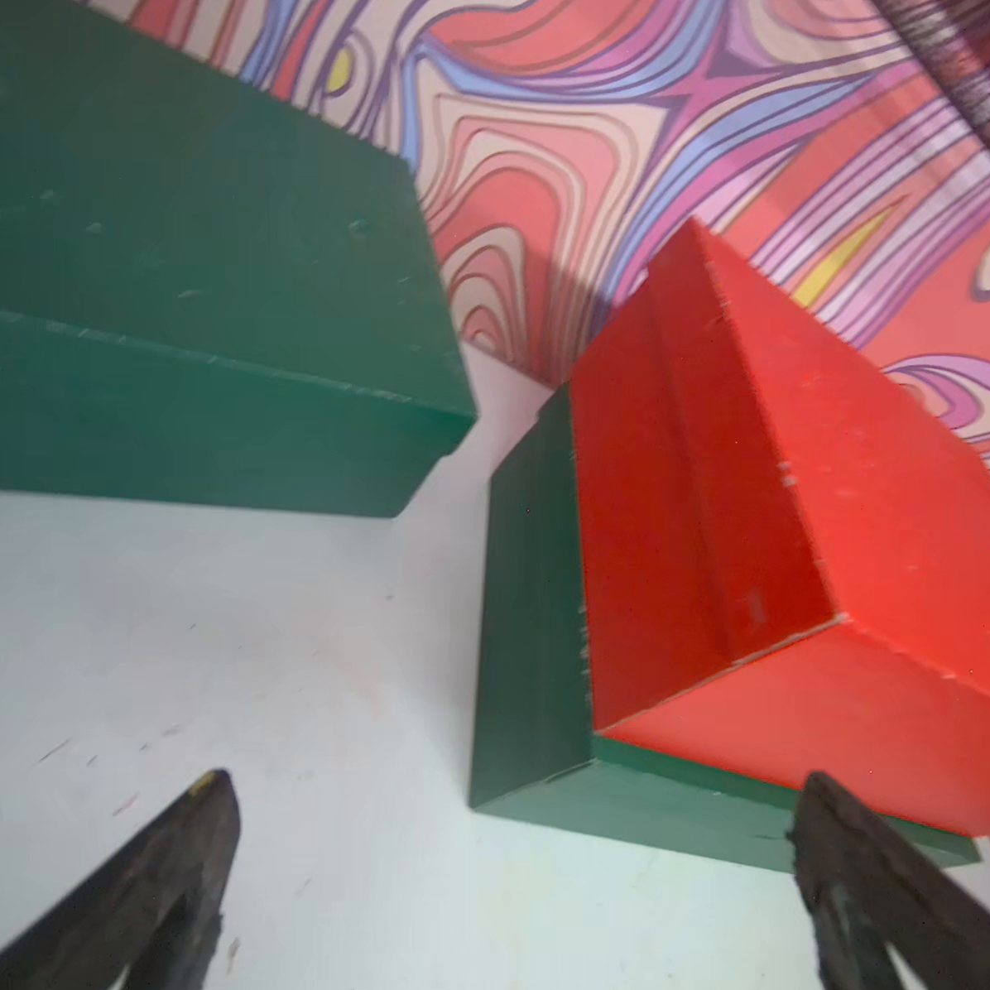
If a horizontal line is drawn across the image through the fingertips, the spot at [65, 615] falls above it.
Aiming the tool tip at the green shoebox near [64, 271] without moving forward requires 7.1 inches left and 2.3 inches up.
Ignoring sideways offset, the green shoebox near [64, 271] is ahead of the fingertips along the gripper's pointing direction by 7.1 inches.
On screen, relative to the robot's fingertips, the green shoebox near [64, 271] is higher.
